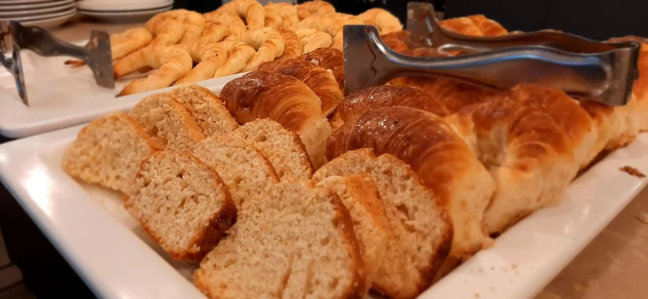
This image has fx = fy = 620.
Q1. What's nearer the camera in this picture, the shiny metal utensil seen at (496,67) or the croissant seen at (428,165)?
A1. the croissant

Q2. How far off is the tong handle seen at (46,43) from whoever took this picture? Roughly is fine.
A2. 64 centimeters

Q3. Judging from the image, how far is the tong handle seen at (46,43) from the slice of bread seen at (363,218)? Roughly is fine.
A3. 45 centimeters

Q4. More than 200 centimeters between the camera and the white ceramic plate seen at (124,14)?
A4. no

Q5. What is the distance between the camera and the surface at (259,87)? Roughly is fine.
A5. 48 centimeters

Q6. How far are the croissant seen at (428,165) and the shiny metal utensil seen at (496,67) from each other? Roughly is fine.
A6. 11 centimeters

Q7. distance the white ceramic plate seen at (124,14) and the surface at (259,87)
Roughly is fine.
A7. 71 centimeters

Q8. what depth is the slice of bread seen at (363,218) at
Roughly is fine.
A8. 35 centimeters

